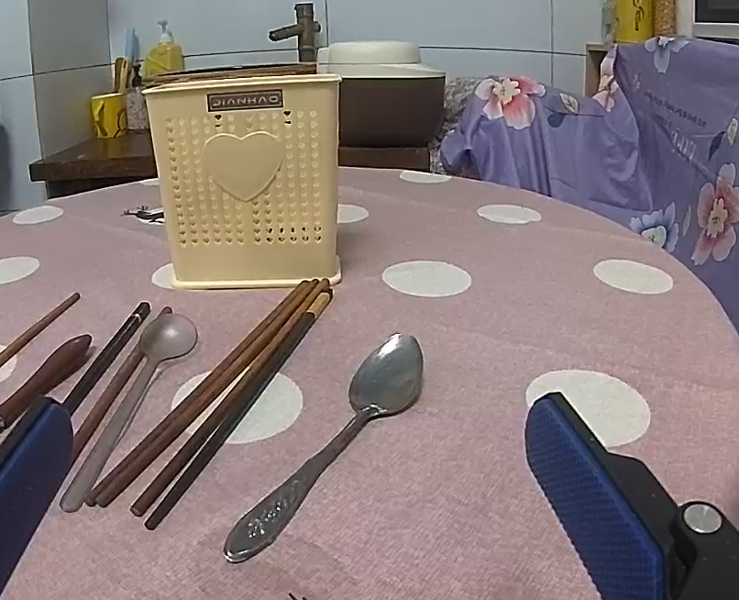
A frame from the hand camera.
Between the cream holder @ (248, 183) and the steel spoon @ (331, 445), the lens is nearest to the steel spoon.
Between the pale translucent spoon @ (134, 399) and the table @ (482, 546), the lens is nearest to the table.
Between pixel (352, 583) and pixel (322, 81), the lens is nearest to pixel (352, 583).
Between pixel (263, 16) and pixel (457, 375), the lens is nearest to pixel (457, 375).
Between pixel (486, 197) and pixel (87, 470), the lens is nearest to pixel (87, 470).
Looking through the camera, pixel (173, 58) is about 1254 mm away.
